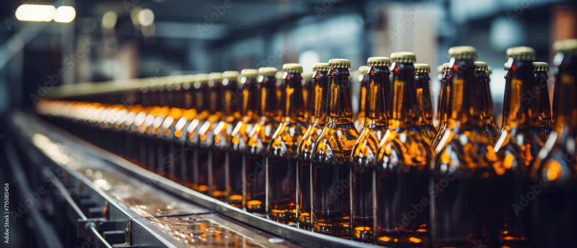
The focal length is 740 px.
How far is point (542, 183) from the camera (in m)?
0.756
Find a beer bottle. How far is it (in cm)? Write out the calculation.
Location: (368, 148)
Endpoints: (358, 239), (381, 56)
Size in pixels = √((381 - 358)² + (239 - 56)²) = 184 px
Actual size ≈ 22.9 cm
Depth = focal length · actual size / size in pixels = 740 · 22.9 / 184 = 92.1 cm
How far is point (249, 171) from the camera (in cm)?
115.8
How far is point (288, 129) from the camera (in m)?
1.094
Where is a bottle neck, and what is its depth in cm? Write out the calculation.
Location: (463, 96)
Endpoints: (463, 59), (464, 128)
Size in pixels = √((464 - 463)² + (128 - 59)²) = 69 px
Actual size ≈ 7.8 cm
Depth = focal length · actual size / size in pixels = 740 · 7.8 / 69 = 83.7 cm
